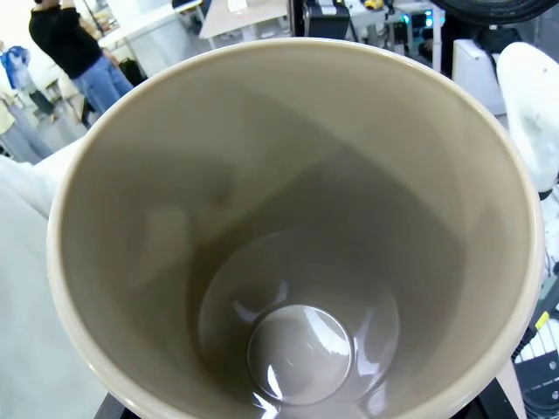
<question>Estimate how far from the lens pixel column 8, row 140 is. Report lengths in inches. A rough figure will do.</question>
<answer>I'd estimate 91 in.</answer>
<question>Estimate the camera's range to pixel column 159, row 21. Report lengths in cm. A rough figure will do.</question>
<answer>Looks like 321 cm.</answer>
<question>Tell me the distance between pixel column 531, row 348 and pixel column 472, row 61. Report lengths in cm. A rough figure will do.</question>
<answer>169 cm or so.</answer>
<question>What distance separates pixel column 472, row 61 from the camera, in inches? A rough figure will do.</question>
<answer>Roughly 58 in.</answer>
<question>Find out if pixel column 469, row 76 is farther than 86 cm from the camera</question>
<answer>yes</answer>
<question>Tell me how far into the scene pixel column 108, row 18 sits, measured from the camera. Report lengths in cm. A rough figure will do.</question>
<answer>That's 291 cm.</answer>
